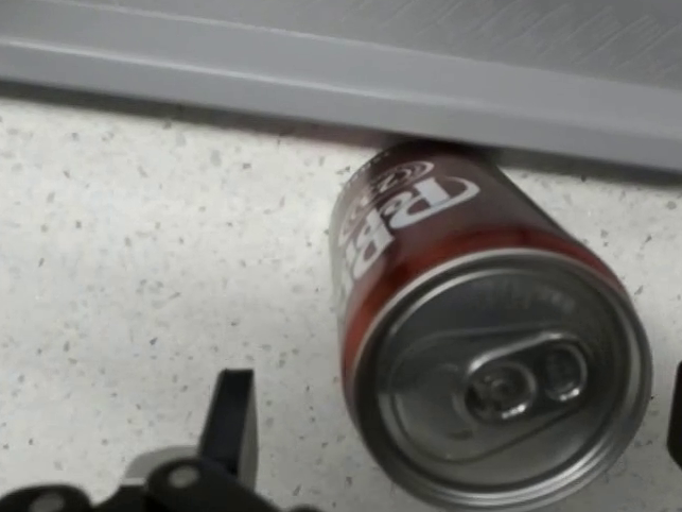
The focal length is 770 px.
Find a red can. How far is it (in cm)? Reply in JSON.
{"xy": [493, 335], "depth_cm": 13.6}
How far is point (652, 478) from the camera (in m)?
0.270
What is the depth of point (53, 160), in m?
0.227
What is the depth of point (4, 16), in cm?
20.3
